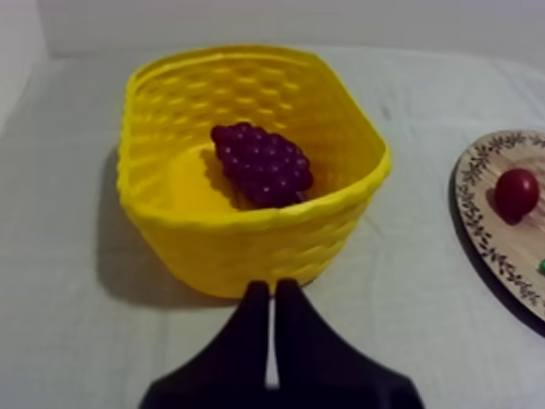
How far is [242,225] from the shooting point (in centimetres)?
24.5

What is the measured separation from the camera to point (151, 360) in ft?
0.965

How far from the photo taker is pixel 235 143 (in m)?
0.401

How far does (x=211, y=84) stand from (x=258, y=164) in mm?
114

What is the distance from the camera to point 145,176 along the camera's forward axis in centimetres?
35.1

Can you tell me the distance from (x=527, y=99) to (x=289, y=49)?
436 mm

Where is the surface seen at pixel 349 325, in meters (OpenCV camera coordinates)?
(0.062, 0.096, 0.321)

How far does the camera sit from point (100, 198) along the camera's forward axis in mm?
412

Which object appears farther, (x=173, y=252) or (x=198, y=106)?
(x=198, y=106)

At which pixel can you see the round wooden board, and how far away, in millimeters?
(488, 245), 365 millimeters

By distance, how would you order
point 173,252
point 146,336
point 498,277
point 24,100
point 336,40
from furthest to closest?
point 336,40 → point 24,100 → point 498,277 → point 146,336 → point 173,252

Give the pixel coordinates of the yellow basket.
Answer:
[221,245]

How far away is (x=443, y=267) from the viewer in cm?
36.2

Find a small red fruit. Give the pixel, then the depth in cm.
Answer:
[516, 193], 37.9 cm

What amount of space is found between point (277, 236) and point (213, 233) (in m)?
0.040

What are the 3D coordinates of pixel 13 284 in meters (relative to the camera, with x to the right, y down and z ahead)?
(-0.240, 0.074, 0.333)

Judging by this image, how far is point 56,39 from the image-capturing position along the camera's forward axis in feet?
2.022

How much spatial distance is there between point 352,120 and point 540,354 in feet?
0.866

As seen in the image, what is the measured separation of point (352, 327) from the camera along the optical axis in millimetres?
319
